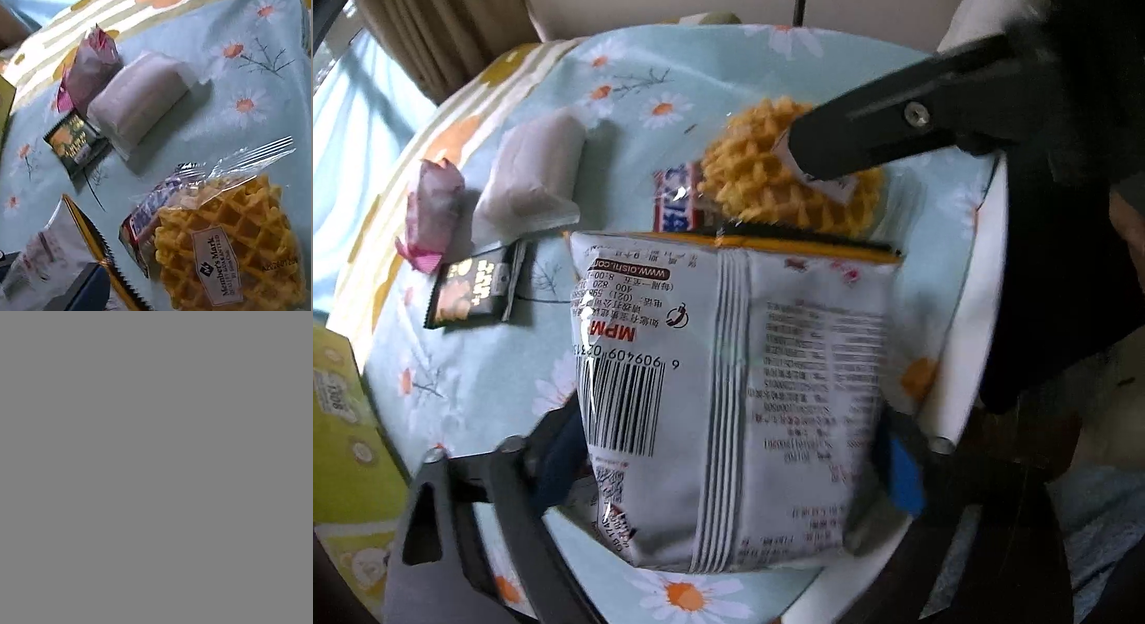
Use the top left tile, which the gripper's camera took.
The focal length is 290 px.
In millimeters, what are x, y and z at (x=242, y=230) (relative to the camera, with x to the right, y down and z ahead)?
(42, 36, 130)

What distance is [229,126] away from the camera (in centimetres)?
21.0

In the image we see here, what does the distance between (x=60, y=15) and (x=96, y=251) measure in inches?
51.57

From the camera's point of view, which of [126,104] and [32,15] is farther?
[32,15]

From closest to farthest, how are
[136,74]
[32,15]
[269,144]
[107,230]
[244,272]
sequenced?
1. [244,272]
2. [269,144]
3. [107,230]
4. [136,74]
5. [32,15]

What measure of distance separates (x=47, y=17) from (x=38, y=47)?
0.593 m

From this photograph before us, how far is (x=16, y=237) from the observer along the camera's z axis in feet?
0.943

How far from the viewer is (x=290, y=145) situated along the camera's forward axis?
17.5cm

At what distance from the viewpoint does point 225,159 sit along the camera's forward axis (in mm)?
198

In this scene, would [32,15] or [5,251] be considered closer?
[5,251]

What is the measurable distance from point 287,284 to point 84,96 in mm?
288

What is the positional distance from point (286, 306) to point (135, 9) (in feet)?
3.008

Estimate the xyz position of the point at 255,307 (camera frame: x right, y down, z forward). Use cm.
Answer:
(4.7, 7.5, 12.0)

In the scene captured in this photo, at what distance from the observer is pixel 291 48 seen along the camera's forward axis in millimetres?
213

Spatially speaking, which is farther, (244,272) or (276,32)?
(276,32)

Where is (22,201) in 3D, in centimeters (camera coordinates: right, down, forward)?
(-16.1, 4.8, 31.1)

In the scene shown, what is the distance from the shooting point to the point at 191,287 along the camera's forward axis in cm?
13.9

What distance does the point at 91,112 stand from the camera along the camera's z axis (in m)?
0.269

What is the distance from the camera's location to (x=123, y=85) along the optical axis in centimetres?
24.8

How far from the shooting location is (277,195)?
138mm

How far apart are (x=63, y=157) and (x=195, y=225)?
0.190 meters

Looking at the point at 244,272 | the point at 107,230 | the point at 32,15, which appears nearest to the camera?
the point at 244,272

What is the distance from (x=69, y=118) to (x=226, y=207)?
9.29 inches
